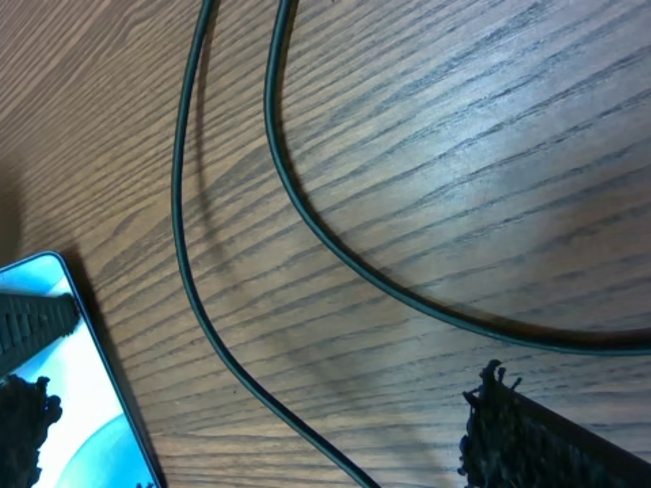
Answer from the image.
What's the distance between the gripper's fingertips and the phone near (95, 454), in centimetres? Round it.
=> 21
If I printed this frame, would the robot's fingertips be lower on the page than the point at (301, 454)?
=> no
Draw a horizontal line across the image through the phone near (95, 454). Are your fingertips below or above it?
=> above
